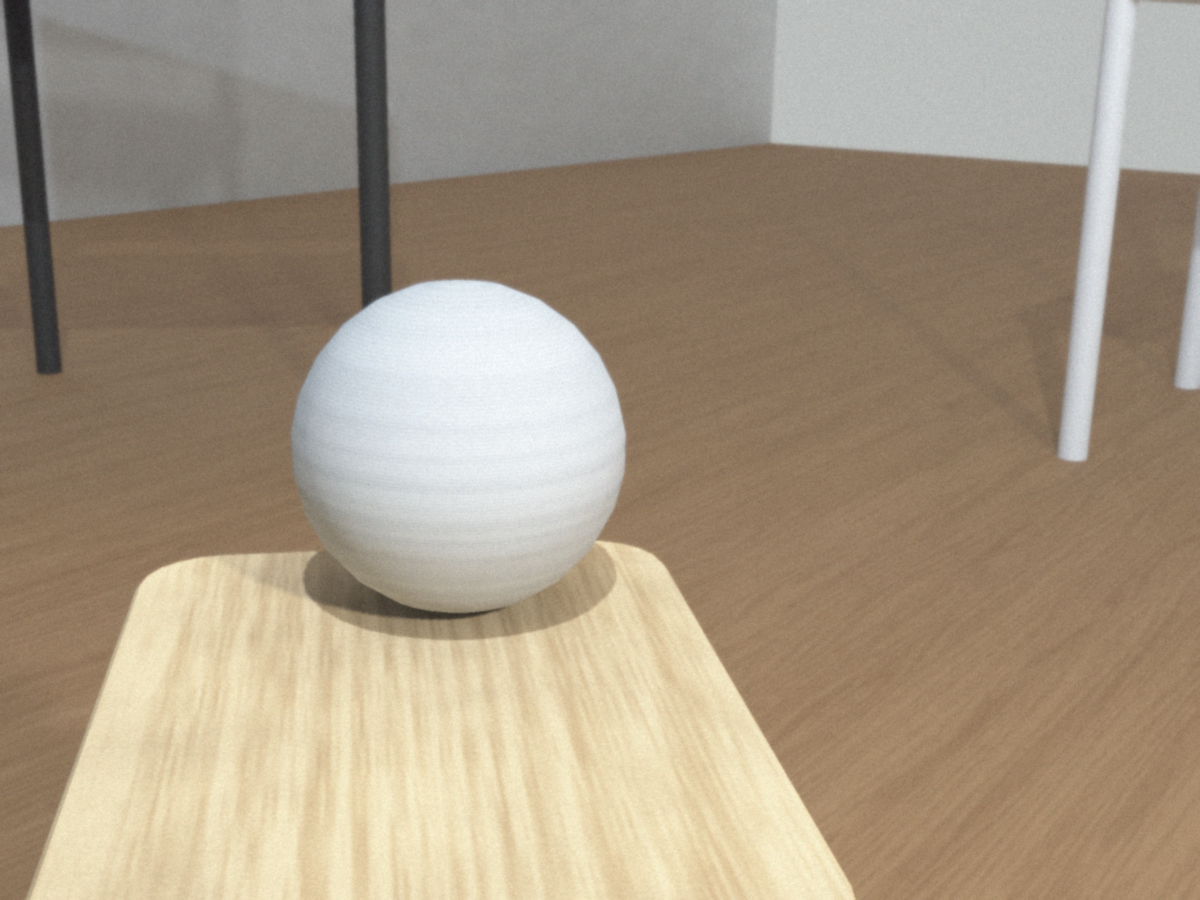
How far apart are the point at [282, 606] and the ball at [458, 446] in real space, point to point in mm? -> 64 mm
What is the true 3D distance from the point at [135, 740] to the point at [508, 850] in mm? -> 72 mm
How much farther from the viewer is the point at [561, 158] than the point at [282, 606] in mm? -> 3883 mm
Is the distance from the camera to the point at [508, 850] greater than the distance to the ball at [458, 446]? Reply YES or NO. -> NO
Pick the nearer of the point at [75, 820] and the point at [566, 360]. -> the point at [75, 820]
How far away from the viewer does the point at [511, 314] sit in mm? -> 280 mm
